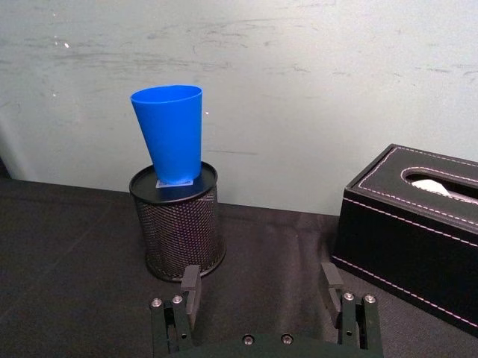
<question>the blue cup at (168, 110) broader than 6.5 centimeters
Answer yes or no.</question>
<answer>no</answer>
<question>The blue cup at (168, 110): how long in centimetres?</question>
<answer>9.3 centimeters</answer>
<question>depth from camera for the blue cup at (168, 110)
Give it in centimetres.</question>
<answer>23.5 centimeters</answer>
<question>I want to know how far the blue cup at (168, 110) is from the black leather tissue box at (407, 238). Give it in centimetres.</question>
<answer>22.1 centimeters</answer>
